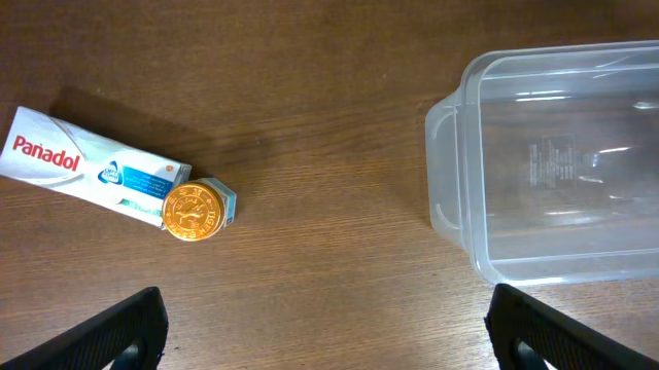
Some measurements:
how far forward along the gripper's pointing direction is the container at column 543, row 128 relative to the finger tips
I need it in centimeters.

roughly 20.8 cm

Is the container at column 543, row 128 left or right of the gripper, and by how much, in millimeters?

right 183 mm

